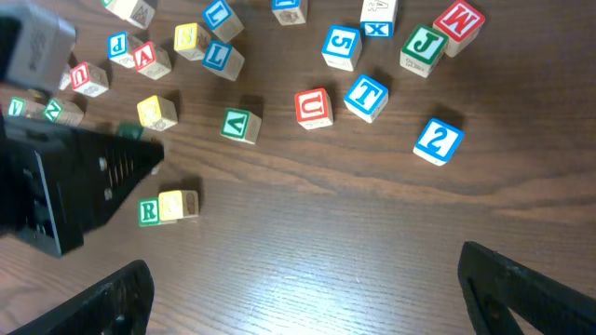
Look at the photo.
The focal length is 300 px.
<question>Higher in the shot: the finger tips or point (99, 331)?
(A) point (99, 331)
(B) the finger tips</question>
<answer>B</answer>
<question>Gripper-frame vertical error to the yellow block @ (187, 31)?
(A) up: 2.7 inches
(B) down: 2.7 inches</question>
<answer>A</answer>
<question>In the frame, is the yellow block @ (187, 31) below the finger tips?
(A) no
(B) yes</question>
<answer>A</answer>
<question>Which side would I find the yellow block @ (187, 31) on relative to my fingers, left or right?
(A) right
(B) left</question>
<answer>B</answer>
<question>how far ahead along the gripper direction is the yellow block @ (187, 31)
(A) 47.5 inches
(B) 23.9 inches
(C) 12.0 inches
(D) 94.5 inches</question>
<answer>C</answer>
